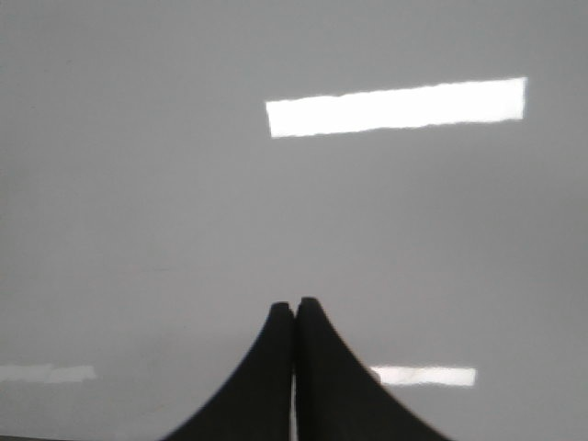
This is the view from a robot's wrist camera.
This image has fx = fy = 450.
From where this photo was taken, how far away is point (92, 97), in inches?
11.5
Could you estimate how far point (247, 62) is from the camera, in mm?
284
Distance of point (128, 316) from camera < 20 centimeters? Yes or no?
no
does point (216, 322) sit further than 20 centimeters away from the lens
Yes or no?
yes
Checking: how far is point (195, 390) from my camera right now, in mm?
238
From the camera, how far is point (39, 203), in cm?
28.0
